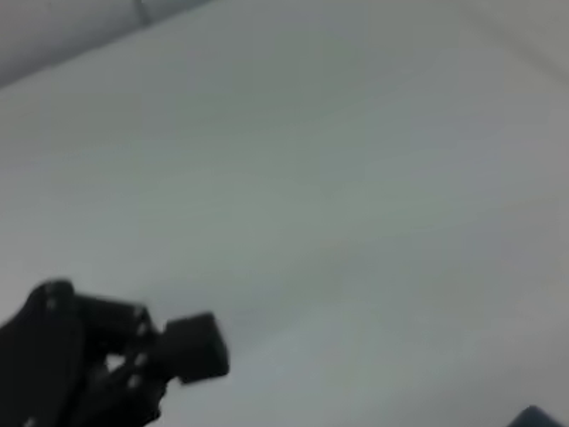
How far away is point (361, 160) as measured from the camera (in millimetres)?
542

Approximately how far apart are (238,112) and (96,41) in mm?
192

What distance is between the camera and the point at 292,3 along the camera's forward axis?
70.6cm

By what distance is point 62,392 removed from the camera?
0.916 ft

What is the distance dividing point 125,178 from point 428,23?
249mm

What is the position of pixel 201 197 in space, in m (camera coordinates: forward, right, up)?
(0.548, -0.053, 0.011)

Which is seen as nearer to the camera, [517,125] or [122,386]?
[122,386]

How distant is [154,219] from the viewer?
541 millimetres

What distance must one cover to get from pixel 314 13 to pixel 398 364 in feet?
1.163

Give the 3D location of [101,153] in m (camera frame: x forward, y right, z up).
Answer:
(0.608, -0.131, 0.043)

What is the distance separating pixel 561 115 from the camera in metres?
0.532

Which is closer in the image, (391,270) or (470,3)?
(391,270)

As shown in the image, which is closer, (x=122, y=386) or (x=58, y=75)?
(x=122, y=386)

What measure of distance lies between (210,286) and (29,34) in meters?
0.332

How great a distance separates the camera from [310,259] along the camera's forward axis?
19.14 inches

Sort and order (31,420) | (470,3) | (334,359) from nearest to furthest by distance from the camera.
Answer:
1. (31,420)
2. (334,359)
3. (470,3)

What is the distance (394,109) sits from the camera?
22.60 inches

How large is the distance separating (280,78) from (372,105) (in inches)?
3.26

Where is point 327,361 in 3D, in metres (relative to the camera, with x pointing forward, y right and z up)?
(0.430, 0.022, -0.075)

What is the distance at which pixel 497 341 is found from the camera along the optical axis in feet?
1.372

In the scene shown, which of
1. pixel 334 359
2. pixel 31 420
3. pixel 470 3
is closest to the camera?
pixel 31 420

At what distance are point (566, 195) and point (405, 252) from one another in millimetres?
93

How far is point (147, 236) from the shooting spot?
531mm
